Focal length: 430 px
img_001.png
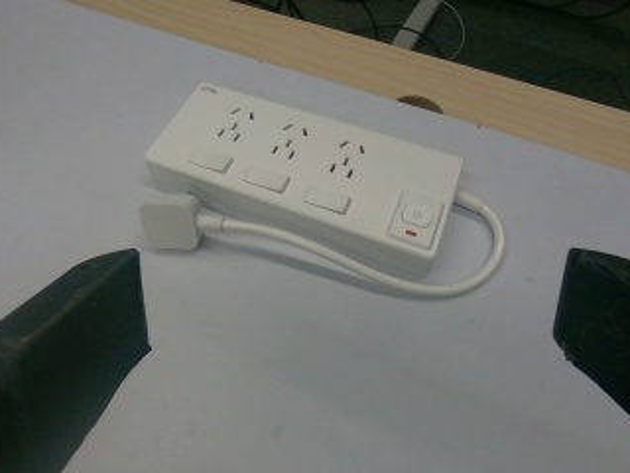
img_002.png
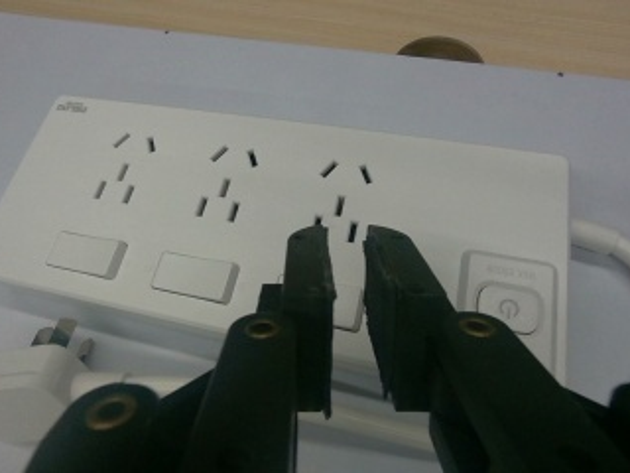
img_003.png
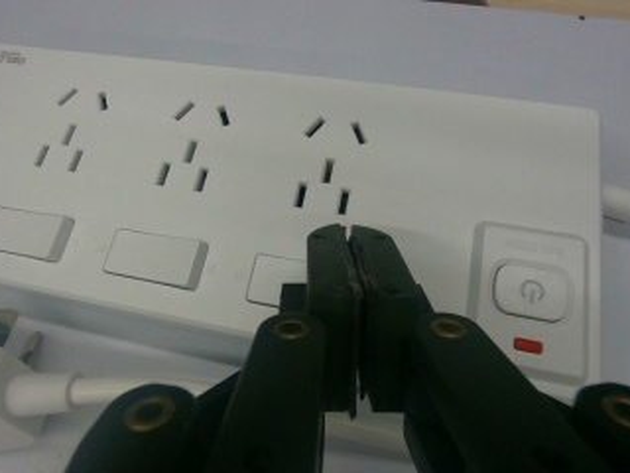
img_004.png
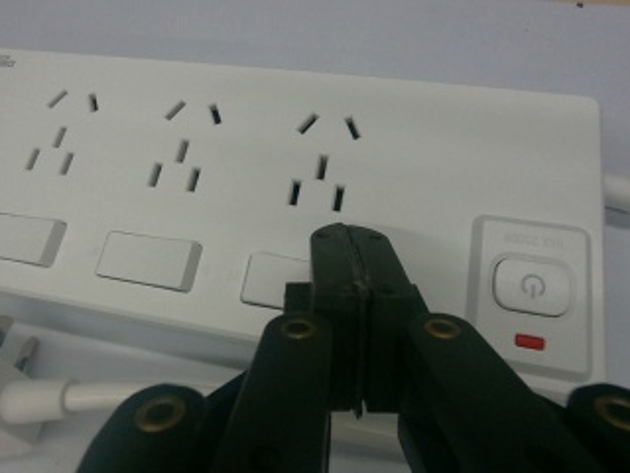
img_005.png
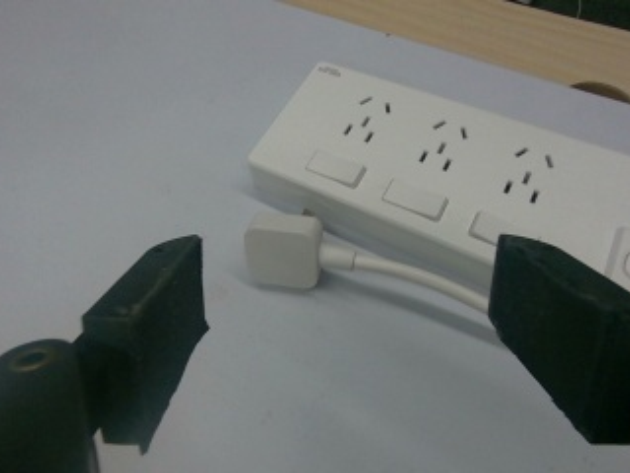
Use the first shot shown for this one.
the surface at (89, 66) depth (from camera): 389 millimeters
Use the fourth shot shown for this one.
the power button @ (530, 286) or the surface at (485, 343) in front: the surface at (485, 343)
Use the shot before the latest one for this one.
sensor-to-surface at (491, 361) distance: 63 millimeters
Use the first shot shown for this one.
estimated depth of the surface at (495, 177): 321 millimeters
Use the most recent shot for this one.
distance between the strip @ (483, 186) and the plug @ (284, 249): 102 millimeters
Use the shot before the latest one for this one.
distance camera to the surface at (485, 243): 112 millimeters
